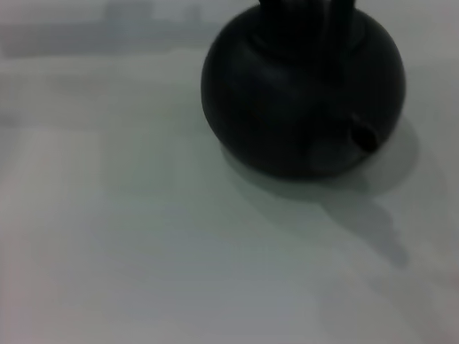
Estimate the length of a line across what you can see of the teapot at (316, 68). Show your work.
Physical size ≈ 12.2 cm
Edges: (202, 68), (403, 68)
Size in the image = 403 − 202 = 201 px
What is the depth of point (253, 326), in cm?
28.3
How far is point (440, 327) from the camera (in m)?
0.28
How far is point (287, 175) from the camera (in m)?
0.33
